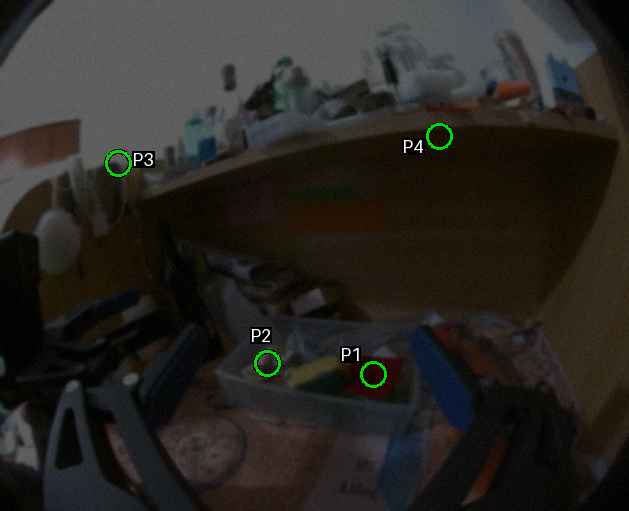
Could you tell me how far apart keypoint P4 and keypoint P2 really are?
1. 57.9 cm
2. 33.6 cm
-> 2. 33.6 cm
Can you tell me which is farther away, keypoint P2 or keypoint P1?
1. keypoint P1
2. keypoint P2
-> 2. keypoint P2
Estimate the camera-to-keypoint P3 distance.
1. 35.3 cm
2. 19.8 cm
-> 1. 35.3 cm
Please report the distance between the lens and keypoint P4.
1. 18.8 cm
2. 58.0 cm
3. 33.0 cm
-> 1. 18.8 cm
